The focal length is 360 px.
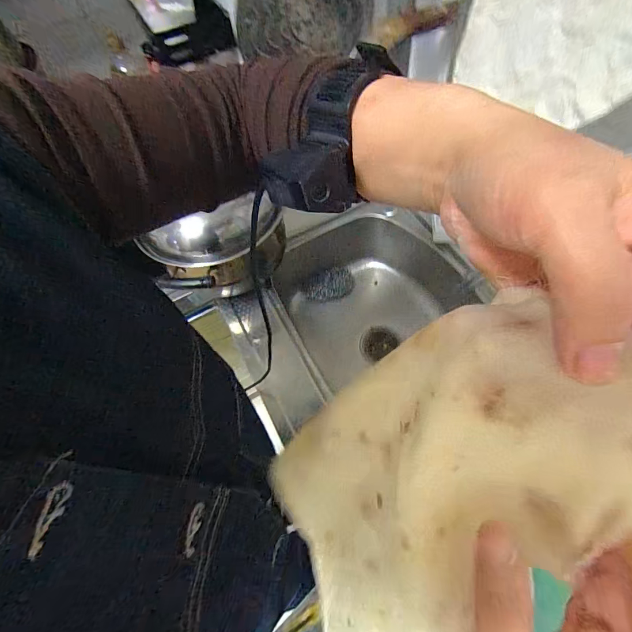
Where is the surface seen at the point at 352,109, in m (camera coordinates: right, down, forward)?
(0.020, -0.113, 0.191)

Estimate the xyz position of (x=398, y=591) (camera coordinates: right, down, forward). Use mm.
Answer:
(41, 134, 177)

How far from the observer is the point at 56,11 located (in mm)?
839

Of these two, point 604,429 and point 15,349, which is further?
point 15,349

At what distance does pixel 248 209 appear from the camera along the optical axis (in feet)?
2.073

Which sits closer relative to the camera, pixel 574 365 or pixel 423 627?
pixel 574 365

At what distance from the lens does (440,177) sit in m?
0.157

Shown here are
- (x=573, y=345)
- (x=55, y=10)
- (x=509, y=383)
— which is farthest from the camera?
(x=55, y=10)

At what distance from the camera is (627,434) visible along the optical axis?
11.0cm

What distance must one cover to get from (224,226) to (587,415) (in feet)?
1.911

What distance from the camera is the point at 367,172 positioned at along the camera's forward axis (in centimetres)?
20.3

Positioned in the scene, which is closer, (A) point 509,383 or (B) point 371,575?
(A) point 509,383

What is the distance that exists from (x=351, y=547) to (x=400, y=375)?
0.122 m

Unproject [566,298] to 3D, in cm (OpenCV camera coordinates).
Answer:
(7.1, -0.5, 9.7)

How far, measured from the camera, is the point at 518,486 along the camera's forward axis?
15.3cm

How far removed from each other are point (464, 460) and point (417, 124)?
0.508ft

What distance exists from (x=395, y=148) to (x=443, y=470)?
0.155 metres

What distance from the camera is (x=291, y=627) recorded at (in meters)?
0.561

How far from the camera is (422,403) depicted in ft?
0.501

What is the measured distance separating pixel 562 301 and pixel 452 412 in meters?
0.063

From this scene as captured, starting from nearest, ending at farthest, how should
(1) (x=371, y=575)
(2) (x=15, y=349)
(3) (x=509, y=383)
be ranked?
(3) (x=509, y=383) < (1) (x=371, y=575) < (2) (x=15, y=349)

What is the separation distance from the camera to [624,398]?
0.102 metres
